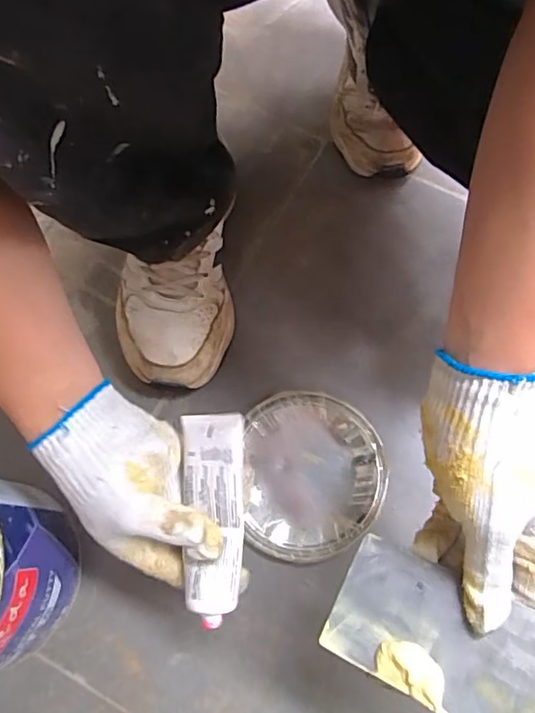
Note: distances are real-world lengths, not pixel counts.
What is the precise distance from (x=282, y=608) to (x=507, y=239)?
1.152 feet

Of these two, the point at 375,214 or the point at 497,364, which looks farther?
the point at 375,214

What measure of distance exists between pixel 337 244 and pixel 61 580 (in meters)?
0.415

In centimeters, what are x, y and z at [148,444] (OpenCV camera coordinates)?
(-8.4, 6.2, 37.9)

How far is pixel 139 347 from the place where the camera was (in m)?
0.496

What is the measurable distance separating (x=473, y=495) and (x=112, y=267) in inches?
16.98

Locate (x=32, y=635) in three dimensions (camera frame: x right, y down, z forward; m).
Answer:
(-0.183, 0.217, 0.419)

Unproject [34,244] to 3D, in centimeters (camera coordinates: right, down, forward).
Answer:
(-14.8, -7.1, 34.9)

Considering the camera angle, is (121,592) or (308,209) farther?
(308,209)

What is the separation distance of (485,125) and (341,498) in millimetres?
321

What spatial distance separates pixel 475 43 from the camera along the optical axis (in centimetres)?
35.4

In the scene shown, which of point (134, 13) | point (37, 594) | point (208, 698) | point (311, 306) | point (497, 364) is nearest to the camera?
point (134, 13)

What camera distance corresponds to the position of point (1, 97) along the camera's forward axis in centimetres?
22.6

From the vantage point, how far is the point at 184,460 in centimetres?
39.3

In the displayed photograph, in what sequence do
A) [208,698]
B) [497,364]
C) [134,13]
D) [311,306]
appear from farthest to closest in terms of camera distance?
[311,306]
[208,698]
[497,364]
[134,13]

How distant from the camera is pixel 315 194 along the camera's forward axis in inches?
23.72

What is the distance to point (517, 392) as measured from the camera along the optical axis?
280mm

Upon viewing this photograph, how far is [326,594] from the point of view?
44.9 centimetres

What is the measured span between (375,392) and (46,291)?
0.308 m

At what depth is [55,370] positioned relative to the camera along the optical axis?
0.356 metres

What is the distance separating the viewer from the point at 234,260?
561mm

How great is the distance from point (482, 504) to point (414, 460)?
21.6 cm

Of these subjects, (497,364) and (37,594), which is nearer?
(497,364)
